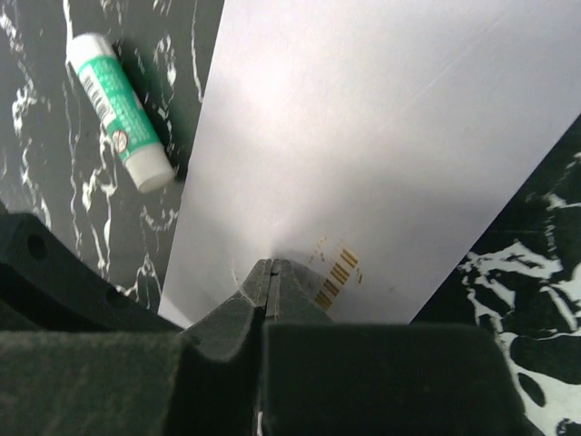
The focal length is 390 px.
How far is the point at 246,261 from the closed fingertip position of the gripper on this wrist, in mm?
21

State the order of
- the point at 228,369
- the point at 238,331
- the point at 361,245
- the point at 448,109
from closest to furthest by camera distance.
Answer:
the point at 228,369 → the point at 238,331 → the point at 448,109 → the point at 361,245

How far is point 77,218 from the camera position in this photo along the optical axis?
0.911ft

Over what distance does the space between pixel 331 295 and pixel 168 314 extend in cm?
12.5

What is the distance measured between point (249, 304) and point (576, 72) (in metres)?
0.09

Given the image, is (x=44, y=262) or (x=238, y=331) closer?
(x=238, y=331)

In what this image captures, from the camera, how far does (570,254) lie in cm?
9.2

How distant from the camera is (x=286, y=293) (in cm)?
10.4

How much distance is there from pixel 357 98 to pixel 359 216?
0.117 feet

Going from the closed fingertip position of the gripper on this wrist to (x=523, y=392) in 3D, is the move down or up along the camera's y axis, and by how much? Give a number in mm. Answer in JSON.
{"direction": "down", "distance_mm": 30}

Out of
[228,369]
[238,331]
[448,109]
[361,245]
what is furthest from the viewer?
[361,245]

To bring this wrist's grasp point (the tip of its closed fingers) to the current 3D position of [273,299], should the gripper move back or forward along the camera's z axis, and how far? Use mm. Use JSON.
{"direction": "back", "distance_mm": 49}

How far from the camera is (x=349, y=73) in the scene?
113 mm

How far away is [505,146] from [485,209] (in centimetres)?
1.6

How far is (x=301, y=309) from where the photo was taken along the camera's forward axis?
0.304ft

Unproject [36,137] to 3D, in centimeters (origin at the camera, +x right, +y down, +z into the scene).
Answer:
(-18.6, -5.9, 28.7)

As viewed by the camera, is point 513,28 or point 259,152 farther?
point 259,152

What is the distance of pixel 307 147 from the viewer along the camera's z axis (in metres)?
0.13

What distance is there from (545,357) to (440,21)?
0.294ft

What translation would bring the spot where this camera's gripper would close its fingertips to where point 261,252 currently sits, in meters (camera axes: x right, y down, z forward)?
(-0.005, -0.005, 0.010)

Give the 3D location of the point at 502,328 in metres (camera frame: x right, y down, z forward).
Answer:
(0.058, 0.030, 0.107)

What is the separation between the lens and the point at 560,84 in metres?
0.08

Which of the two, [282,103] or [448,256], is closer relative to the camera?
[448,256]

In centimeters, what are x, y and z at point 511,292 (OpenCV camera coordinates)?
(5.8, 2.0, 10.3)

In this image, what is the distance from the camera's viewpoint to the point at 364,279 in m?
0.13

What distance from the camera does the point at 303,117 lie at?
12.8cm

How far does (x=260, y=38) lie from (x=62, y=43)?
0.15 metres
